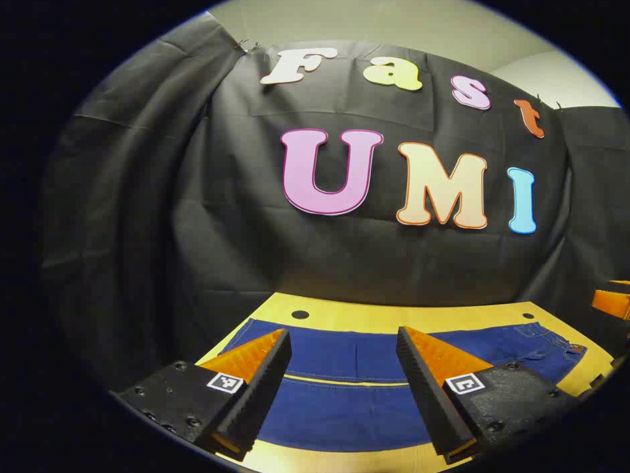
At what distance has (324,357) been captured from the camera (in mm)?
351

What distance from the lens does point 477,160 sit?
0.456 meters

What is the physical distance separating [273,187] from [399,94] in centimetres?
50.2

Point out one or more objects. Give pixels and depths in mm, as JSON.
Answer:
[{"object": "wooden table", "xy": [388, 313], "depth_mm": 544}]

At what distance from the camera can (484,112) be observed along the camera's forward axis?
1.377ft

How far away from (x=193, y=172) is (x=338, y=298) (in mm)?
667

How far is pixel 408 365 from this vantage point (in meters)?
0.094

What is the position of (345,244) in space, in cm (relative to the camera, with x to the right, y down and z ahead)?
(8.3, 2.6, 58.1)

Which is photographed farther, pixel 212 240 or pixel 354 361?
pixel 212 240

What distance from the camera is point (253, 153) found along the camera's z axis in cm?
58.0

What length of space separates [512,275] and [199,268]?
3.490 feet

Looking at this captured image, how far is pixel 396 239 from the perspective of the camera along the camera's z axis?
1.799ft

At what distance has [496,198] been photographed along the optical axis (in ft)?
1.508

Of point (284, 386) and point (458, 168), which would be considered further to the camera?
point (458, 168)

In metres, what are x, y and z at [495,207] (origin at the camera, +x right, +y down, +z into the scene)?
(0.532, -0.105, 0.464)

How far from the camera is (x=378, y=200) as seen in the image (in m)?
0.540

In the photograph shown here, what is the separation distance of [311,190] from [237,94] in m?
0.491

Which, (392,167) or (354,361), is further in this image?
(392,167)
